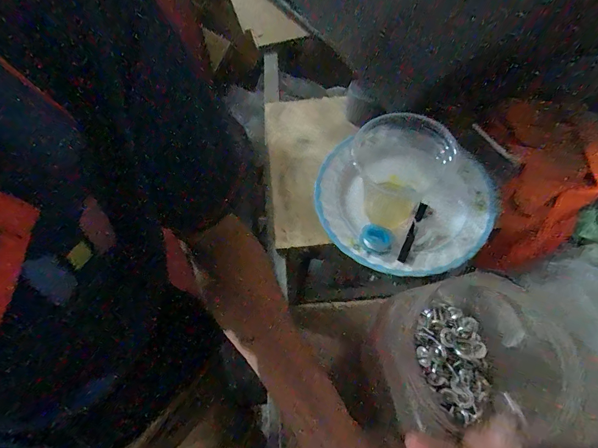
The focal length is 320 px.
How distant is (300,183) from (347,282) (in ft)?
0.593

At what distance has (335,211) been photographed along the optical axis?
0.480 m

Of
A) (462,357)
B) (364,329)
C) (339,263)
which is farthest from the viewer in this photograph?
(339,263)

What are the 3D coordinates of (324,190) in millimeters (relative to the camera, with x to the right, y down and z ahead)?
(39, -52, 499)

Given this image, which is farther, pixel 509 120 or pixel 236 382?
pixel 509 120

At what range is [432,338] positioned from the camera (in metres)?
0.344

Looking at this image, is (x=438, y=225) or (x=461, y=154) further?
(x=461, y=154)

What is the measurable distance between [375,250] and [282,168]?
0.210 metres

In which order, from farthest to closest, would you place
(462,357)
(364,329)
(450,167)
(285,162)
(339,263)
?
(285,162)
(450,167)
(339,263)
(364,329)
(462,357)

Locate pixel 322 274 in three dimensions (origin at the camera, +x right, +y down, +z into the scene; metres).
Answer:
(0.033, 0.069, 0.446)

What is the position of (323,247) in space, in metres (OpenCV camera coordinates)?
(0.035, 0.033, 0.458)

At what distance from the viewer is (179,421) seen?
17.17 inches

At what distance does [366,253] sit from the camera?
0.440 metres

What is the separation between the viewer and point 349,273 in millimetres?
434

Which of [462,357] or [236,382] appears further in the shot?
[236,382]

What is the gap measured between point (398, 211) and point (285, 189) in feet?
0.580

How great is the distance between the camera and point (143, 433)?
417mm

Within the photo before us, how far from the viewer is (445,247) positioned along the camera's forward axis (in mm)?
440

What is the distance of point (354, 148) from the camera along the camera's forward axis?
51.4 cm

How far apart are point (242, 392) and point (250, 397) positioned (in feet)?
0.042

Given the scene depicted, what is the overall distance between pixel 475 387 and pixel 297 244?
268mm

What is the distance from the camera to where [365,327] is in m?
0.391

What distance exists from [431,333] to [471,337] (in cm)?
3.9
